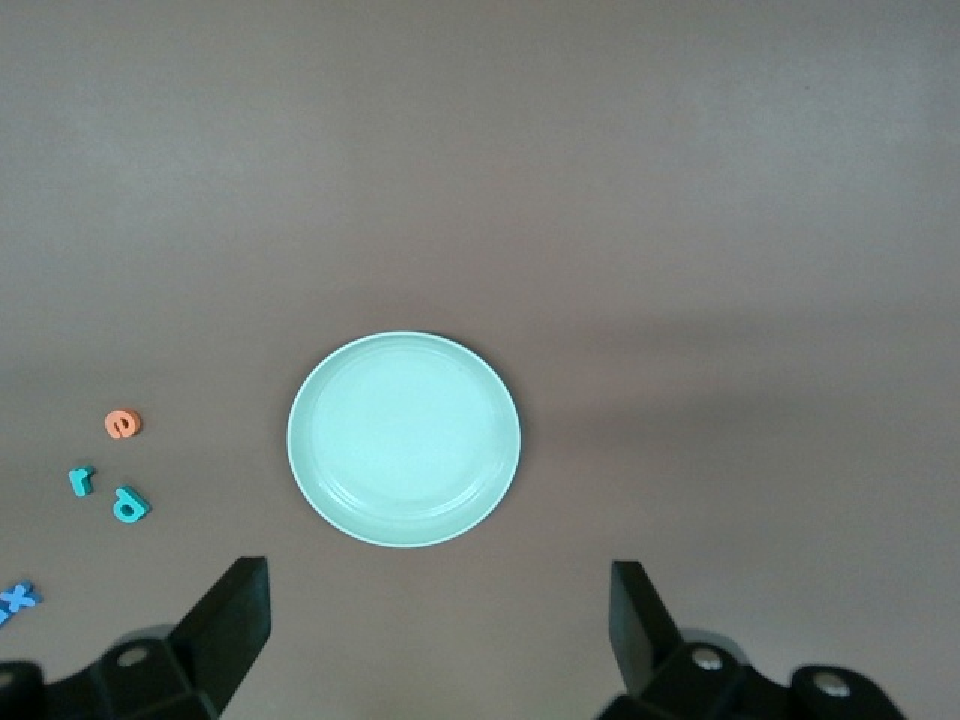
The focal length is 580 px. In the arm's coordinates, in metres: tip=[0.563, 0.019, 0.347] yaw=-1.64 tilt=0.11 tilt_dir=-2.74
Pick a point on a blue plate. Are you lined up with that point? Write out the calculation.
Blue plate: at (405, 426)
Spot straight below the gripper: (447, 350)
Offset right in the image ≈ -0.039 m
Offset up in the image ≈ -0.071 m
Image right, in the arm's axes = (cos(yaw), sin(yaw)) = (cos(-1.64), sin(-1.64)) = (-0.069, -0.998)
Image up, in the arm's axes = (-sin(yaw), cos(yaw)) = (0.998, -0.069)
Move = offset right × image right + offset up × image up = -0.039 × (-0.069, -0.998) + (-0.071) × (0.998, -0.069) = (-0.068, 0.044) m
Target = tip + move = (0.563, 0.019) + (-0.068, 0.044) = (0.495, 0.063) m
Distance to move = √((-0.068)² + 0.044²) = 0.081 m
Lined up (within 0.02 m)? 0.081 ≥ 0.02, so no
